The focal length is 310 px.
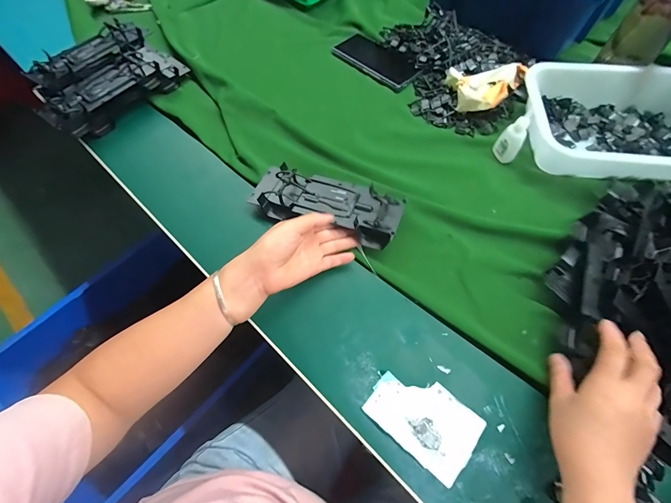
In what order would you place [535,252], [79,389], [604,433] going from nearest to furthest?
1. [604,433]
2. [79,389]
3. [535,252]

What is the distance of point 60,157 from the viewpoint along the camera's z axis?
4.381ft

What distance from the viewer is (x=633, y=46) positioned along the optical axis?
43.7 cm

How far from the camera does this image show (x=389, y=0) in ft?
2.100

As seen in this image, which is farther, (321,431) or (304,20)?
(304,20)

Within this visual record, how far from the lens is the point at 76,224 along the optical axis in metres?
1.213

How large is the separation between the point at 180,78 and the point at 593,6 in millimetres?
658

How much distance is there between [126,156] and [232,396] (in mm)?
552

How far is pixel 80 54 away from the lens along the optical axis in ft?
1.650

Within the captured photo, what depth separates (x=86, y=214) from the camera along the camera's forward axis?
48.40 inches

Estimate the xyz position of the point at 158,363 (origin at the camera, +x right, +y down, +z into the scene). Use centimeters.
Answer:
(-16.9, 10.7, 30.1)

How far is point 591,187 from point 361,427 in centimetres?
43.2

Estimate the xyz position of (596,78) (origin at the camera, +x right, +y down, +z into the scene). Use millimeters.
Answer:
(380, -252, 459)

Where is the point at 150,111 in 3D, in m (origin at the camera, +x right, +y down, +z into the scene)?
(-0.302, -0.228, 0.513)

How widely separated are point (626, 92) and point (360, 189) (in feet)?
1.419

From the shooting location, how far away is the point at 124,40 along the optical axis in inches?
20.67

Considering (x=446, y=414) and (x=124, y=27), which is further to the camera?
(x=124, y=27)

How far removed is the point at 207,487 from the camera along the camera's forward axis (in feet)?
1.099

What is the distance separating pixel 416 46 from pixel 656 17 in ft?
1.005

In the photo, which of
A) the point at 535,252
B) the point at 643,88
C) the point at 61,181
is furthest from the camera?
the point at 61,181

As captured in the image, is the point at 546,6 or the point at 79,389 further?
the point at 546,6

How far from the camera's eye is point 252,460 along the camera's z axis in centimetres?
42.0

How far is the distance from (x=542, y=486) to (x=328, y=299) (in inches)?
10.26
